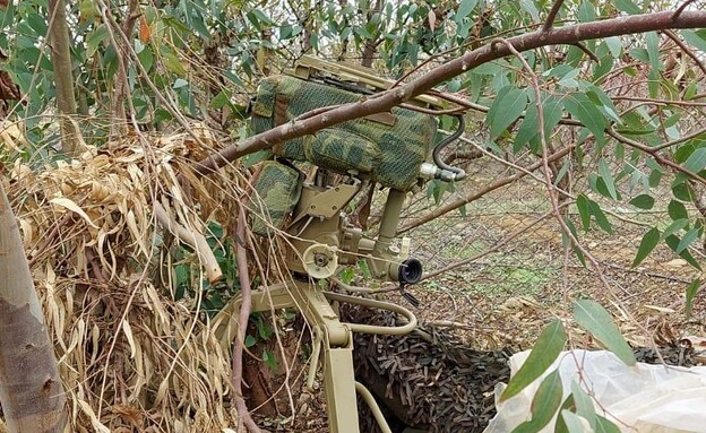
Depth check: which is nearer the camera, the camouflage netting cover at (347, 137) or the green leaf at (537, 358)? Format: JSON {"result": "green leaf"}
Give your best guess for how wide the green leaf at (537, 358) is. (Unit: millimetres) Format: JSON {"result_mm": 29}
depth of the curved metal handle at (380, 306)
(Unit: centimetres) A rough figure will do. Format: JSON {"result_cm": 266}
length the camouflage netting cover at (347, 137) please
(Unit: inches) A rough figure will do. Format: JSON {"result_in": 14}
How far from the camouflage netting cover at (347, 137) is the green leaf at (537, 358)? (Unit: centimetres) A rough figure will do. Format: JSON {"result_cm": 92}
